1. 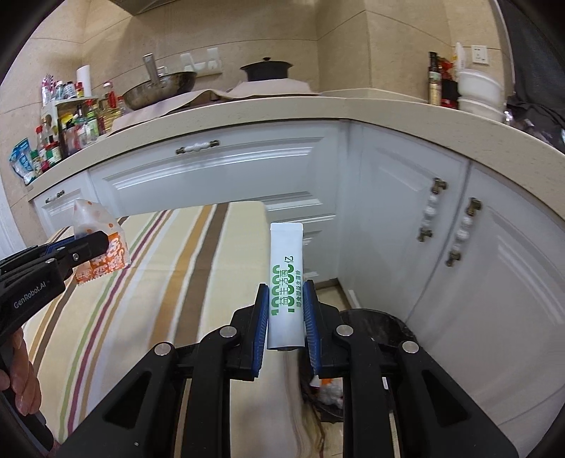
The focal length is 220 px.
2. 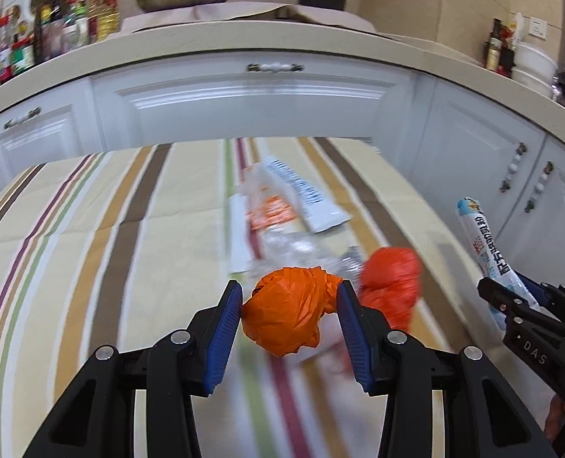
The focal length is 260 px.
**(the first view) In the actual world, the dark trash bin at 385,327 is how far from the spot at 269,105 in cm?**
~61.0 centimetres

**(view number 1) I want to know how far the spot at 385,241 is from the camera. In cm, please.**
It's roughly 49.3 centimetres from the lens.

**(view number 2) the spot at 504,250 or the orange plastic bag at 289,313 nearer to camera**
Closer: the orange plastic bag at 289,313

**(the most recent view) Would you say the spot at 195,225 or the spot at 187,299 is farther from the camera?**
The more distant is the spot at 195,225.

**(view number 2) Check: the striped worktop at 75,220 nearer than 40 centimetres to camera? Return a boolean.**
True

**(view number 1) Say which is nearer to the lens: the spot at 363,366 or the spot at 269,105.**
It looks like the spot at 363,366 is nearer.

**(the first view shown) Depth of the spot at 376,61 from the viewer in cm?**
The camera is 48.2 centimetres from the spot at 376,61.

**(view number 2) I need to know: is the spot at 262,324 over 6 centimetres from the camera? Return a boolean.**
True

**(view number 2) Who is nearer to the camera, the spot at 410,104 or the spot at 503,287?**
I'd say the spot at 503,287.

